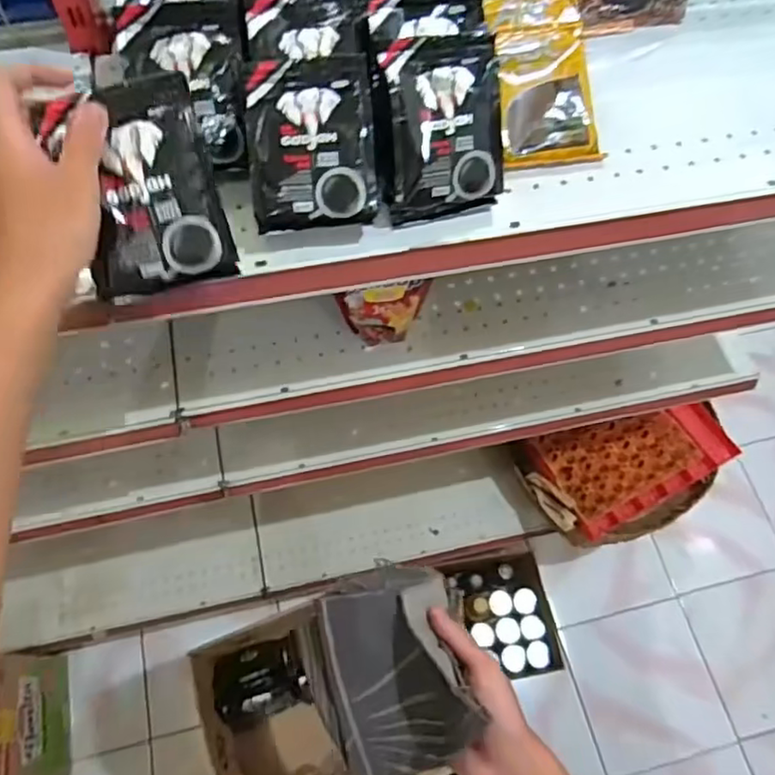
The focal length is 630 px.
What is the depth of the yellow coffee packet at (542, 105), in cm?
54.3
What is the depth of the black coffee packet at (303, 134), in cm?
47.3
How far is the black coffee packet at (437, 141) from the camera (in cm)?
48.7
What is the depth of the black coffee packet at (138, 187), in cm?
39.3
